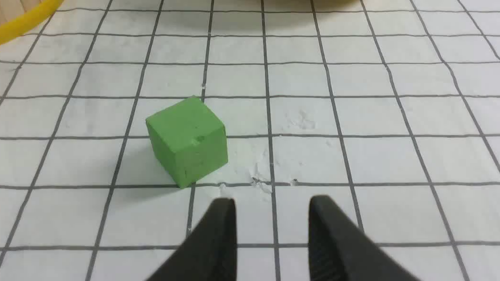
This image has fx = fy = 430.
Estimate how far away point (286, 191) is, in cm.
26.0
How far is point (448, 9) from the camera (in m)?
0.41
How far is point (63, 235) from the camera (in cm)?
23.8
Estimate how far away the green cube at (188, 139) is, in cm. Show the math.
Real size ≈ 4.8 cm
Edges: (168, 107), (209, 173)
Size in pixels = √((209 - 168)² + (173 - 107)²) = 78 px
Distance from the camera = focal length · real size / size in pixels = 430 · 4.8 / 78 = 26.5 cm
